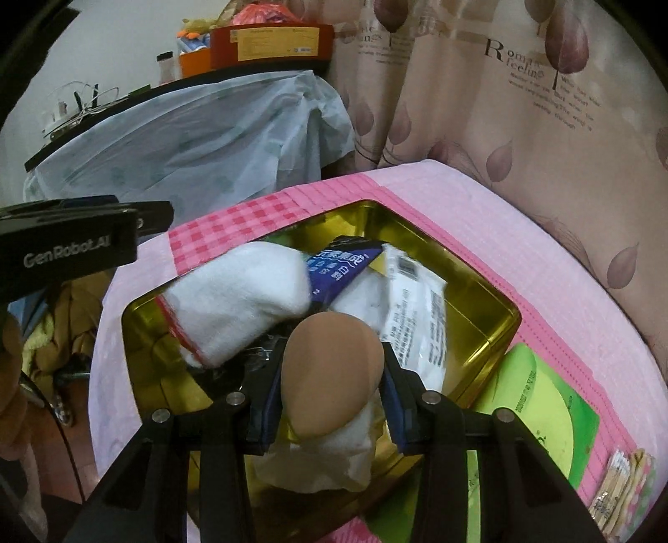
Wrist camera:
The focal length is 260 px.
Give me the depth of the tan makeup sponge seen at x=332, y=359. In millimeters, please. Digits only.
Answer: 97
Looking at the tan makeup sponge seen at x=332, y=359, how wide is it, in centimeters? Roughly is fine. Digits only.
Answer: 4
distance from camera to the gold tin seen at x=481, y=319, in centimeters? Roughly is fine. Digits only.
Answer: 19
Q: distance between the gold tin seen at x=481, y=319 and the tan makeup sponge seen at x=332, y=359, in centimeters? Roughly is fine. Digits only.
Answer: 15
